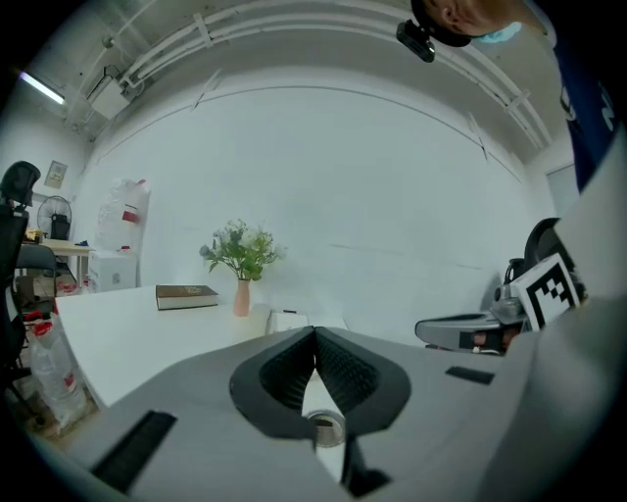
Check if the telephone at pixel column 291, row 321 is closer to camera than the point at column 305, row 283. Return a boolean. true
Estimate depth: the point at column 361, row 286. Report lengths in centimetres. 62.2 cm.
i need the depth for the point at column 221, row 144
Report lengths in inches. Looks like 27.1 in.
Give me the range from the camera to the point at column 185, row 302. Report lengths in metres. It's 0.421 m away.
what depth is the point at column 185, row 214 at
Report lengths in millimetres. Close to 662 mm.
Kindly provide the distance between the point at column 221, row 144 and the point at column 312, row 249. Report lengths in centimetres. Somewhere around 82.9 cm.
